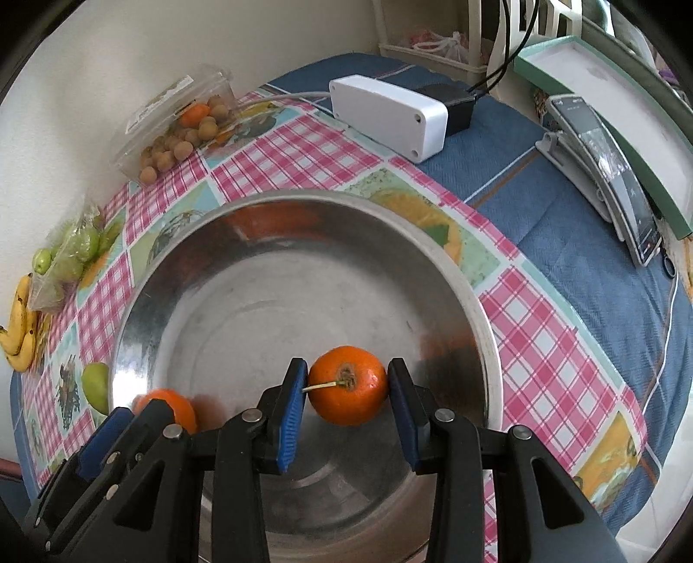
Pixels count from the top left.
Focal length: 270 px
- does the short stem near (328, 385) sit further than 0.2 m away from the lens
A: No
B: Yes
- A: No
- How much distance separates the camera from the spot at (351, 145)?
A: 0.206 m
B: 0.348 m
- A: 0.206 m
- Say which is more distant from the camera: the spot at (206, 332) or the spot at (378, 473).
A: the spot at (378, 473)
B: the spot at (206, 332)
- B: the spot at (206, 332)
